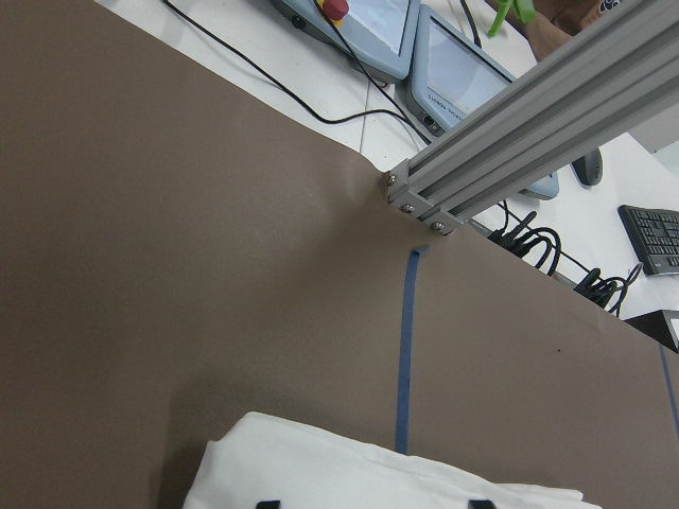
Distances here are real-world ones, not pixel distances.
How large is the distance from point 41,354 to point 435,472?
0.771 feet

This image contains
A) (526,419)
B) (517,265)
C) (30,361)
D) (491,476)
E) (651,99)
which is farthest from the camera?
(517,265)

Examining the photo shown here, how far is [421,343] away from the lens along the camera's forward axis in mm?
352

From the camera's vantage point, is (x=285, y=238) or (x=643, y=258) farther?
(x=643, y=258)

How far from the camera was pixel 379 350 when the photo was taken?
0.326 m

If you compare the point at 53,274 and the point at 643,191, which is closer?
the point at 53,274

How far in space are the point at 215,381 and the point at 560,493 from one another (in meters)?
0.260

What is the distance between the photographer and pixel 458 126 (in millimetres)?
338

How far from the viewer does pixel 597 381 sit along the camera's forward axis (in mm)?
477

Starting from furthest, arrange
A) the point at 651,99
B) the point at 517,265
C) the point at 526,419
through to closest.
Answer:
the point at 517,265 → the point at 526,419 → the point at 651,99

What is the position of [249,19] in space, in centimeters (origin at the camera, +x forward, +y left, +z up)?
(53.7, 9.8, 25.9)

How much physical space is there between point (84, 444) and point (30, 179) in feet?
0.416

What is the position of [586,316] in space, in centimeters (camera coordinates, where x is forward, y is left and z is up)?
(51.1, -25.5, -6.1)

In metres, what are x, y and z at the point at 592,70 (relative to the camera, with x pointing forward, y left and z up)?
(0.265, -0.136, 0.101)

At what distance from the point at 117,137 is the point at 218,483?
0.616 feet

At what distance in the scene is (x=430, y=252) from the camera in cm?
39.5

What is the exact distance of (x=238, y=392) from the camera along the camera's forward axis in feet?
0.845

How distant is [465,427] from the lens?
34.5 centimetres

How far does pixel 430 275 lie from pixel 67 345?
0.255 m

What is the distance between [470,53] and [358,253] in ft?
1.845

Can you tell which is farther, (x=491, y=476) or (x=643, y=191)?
(x=643, y=191)

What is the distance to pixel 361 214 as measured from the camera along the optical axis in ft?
1.193

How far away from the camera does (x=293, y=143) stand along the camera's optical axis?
0.351 metres
